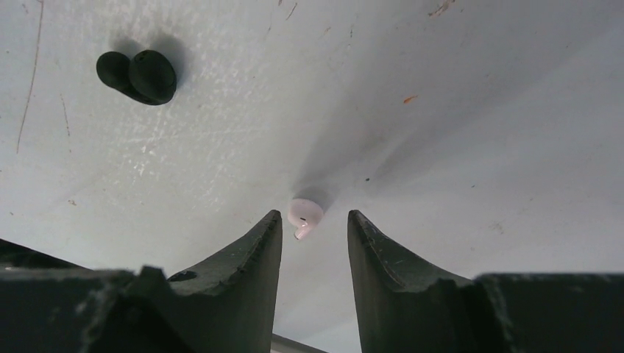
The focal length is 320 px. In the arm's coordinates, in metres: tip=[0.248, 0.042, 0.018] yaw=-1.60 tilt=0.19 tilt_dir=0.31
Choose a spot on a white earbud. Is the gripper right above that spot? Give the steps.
White earbud: at (305, 214)
Going straight down, the gripper lands at: (315, 193)
Gap right in the picture ≈ -0.005 m
Gap up in the picture ≈ -0.008 m
Picture right, in the arm's axes = (cos(yaw), sin(yaw)) = (cos(-1.60), sin(-1.60)) = (-0.029, -1.000)
Picture up, in the arm's axes = (-sin(yaw), cos(yaw)) = (1.000, -0.029)
Move = gap right · picture right + gap up · picture up = -0.005 · (-0.029, -1.000) + (-0.008) · (1.000, -0.029) = (-0.008, 0.005) m
Target = tip + move = (0.248, 0.042) + (-0.008, 0.005) = (0.240, 0.047) m
Distance to move = √((-0.008)² + 0.005²) = 0.009 m
Lined up (within 0.02 m)? 0.009 < 0.02, so yes
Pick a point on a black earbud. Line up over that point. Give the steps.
Black earbud: at (138, 74)
Going straight down, the gripper lands at: (315, 193)
Gap right in the picture ≈ -0.060 m
Gap up in the picture ≈ 0.067 m
Picture right, in the arm's axes = (cos(yaw), sin(yaw)) = (cos(-1.60), sin(-1.60)) = (-0.029, -1.000)
Picture up, in the arm's axes = (-sin(yaw), cos(yaw)) = (1.000, -0.029)
Move = gap right · picture right + gap up · picture up = -0.060 · (-0.029, -1.000) + 0.067 · (1.000, -0.029) = (0.069, 0.058) m
Target = tip + move = (0.248, 0.042) + (0.069, 0.058) = (0.317, 0.100) m
Distance to move = √(0.069² + 0.058²) = 0.090 m
Lined up already (within 0.02 m)? 0.090 ≥ 0.02, so no
